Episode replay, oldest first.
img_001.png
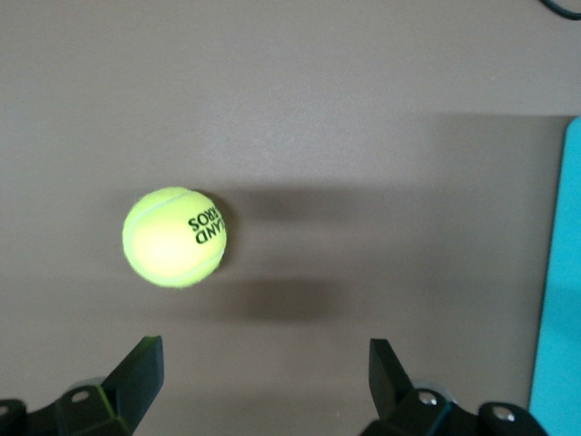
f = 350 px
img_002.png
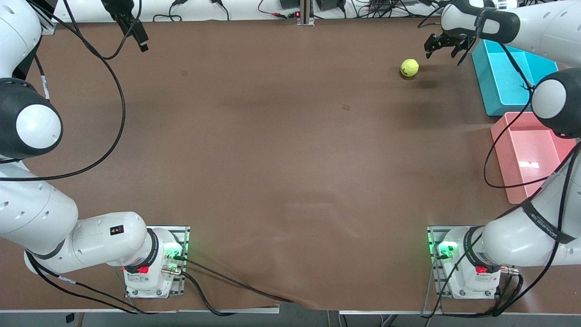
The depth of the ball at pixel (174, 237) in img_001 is 20.1cm.
